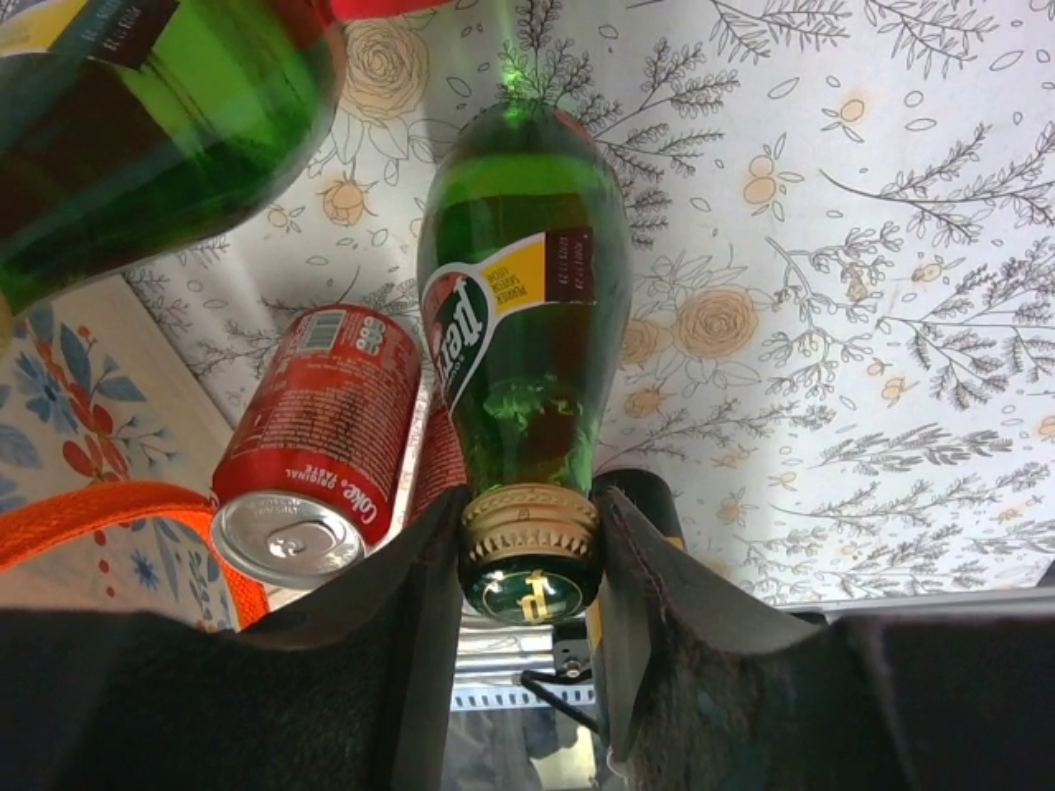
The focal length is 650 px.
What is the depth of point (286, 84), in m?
0.171
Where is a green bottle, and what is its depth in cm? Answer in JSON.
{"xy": [159, 119], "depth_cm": 13.1}
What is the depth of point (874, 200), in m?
0.267
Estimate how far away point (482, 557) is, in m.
0.119
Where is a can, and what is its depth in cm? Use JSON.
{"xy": [305, 478], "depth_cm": 21.5}
